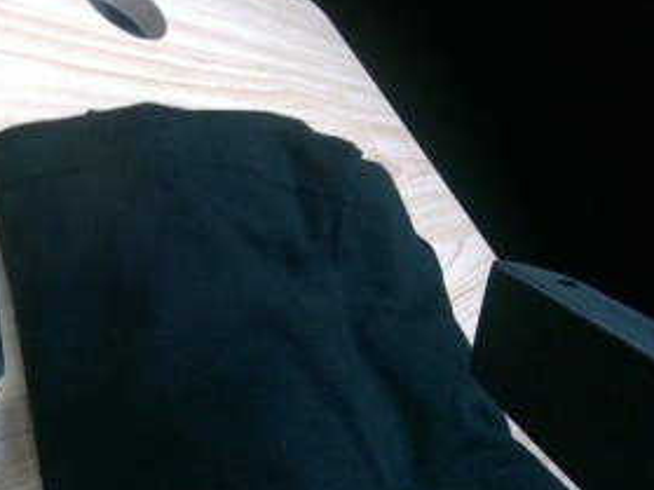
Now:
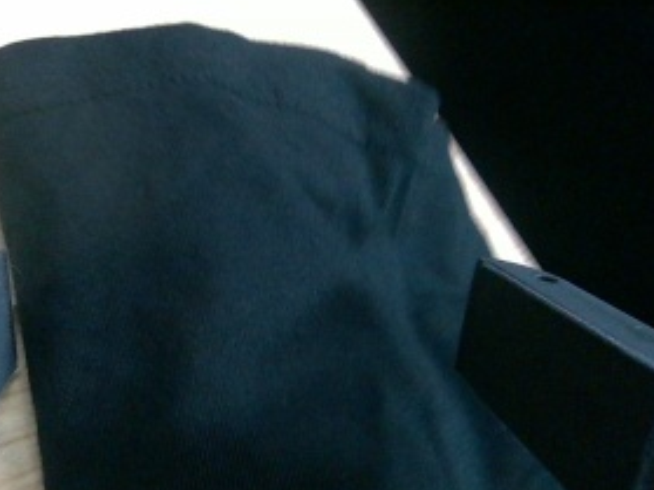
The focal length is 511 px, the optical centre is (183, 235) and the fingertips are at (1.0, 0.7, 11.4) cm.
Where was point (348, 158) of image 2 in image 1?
[281, 203]
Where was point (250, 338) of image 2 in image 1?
[185, 351]
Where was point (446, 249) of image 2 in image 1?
[386, 270]
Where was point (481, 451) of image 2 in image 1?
[411, 438]
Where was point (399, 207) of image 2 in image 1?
[336, 238]
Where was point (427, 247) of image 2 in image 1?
[368, 269]
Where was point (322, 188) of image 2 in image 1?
[257, 230]
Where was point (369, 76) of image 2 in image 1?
[298, 134]
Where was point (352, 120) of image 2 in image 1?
[285, 171]
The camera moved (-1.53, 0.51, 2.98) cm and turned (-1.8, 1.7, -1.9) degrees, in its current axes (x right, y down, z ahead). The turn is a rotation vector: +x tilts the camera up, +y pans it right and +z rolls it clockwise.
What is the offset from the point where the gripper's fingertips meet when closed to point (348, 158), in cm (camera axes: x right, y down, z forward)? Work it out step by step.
In image 1: (281, 203)
Lens distortion: small
Corrected for the turn = (281, 203) rotated by (1.8, -1.7, 1.9) degrees = (267, 190)
Parallax in x = 267 - 348 = -81 px
Pixels from centre = 267 - 183 = 84 px
Depth = (focal length * move right - pixels from centre * move ahead) / parallax = (511 * (-1.53) - 84 * 2.98) / (-81) = (-781.83 - 250.32) / (-81) = -1032.15 / (-81) = 12.7 cm
Right of the camera = (x - centre x) * depth / focal length = (348 - 183) * 12.7 / 511 = 4.1 cm
Down from the camera = (y - centre y) * depth / focal length = (158 - 235) * 12.7 / 511 = -1.9 cm
Offset = (right, down, depth) - fingertips = (4.1, -1.9, 12.7) - (1.0, 0.7, 11.4) = (3.1, -2.6, 1.3) cm
Would closing now pinch that exact spot? no
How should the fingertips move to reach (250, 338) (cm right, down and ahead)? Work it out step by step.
In image 1: (185, 351)
Lens distortion: small
Corrected for the turn = (185, 351) rotated by (1.8, -1.7, 1.9) degrees = (166, 334)
Parallax in x = 166 - 250 = -84 px
Pixels from centre = 166 - 183 = -17 px
Depth = (focal length * move right - pixels from centre * move ahead) / parallax = (511 * (-1.53) - (-17) * 2.98) / (-84) = (-781.83 - (-50.66)) / (-84) = -731.17 / (-84) = 8.7 cm
Right of the camera = (x - centre x) * depth / focal length = (250 - 183) * 8.7 / 511 = 1.1 cm
Down from the camera = (y - centre y) * depth / focal length = (338 - 235) * 8.7 / 511 = 1.8 cm
Offset = (right, down, depth) - fingertips = (1.1, 1.8, 8.7) - (1.0, 0.7, 11.4) = (0.1, 1.1, -2.7) cm
Would closing now pinch that exact spot? maybe
